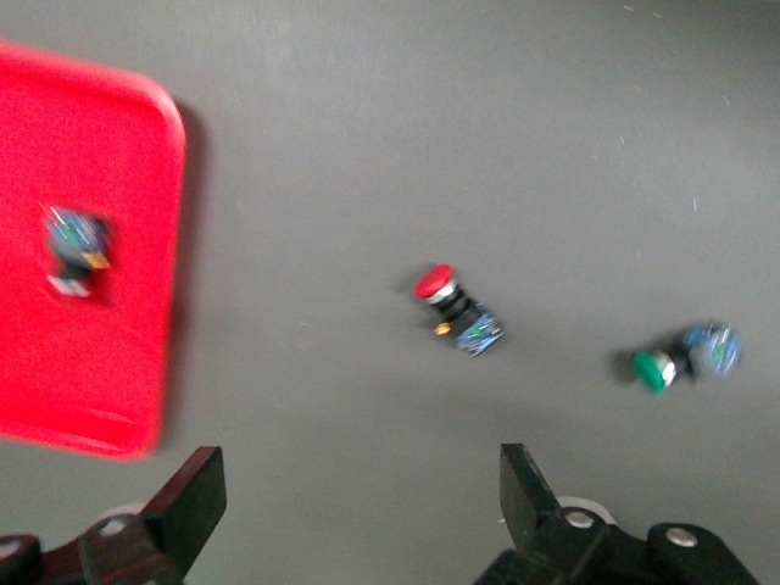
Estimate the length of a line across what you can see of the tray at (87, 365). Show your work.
Actual size: about 33.7 cm
Opposite edges: (93, 66), (93, 455)
Apparent size = 455 - 66 = 389 px
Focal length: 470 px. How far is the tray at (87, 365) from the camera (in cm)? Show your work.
Distance = focal length * actual size / apparent size = 470 * 33.7 / 389 = 40.7 cm
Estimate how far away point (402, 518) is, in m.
0.477
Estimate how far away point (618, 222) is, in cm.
39.7
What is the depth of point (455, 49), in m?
0.366
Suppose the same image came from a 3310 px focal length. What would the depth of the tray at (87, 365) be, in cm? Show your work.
Distance = focal length * actual size / apparent size = 3310 * 33.7 / 389 = 286.8 cm
